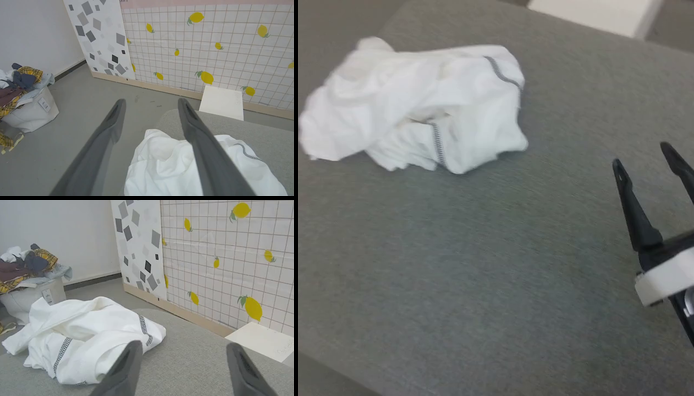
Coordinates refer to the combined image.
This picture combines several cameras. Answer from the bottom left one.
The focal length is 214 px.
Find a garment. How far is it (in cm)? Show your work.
Position in the image: (86, 332)
Edge pixels: (61, 383), (105, 297)
Apparent size = √((105 − 61)² + (383 − 297)²) = 97 px
True size ≈ 14.6 cm
Depth = focal length × true size / apparent size = 214 × 14.6 / 97 = 32.2 cm
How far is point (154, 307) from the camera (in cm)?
141.1
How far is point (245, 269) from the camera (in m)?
0.84
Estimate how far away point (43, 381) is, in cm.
31.4
